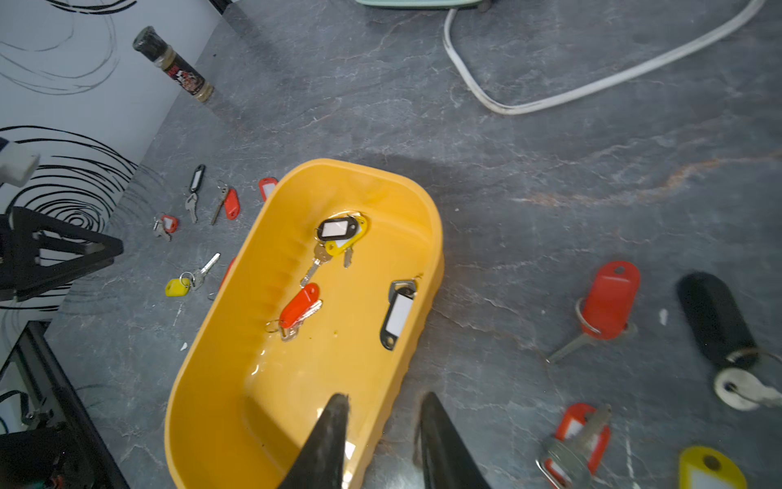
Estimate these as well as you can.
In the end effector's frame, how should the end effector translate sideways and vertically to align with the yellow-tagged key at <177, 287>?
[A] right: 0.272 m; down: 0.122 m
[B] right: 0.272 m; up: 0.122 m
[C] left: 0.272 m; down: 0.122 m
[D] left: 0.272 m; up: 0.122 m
C
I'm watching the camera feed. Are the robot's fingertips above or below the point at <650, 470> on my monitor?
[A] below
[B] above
B
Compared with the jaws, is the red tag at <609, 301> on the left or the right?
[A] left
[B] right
B
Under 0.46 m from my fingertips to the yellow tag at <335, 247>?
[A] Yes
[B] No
A
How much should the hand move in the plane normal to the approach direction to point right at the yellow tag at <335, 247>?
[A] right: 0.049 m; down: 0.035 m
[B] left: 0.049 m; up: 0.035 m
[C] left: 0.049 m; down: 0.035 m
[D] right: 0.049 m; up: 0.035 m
C
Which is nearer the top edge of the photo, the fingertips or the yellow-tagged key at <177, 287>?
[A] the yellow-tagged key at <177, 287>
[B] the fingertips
A
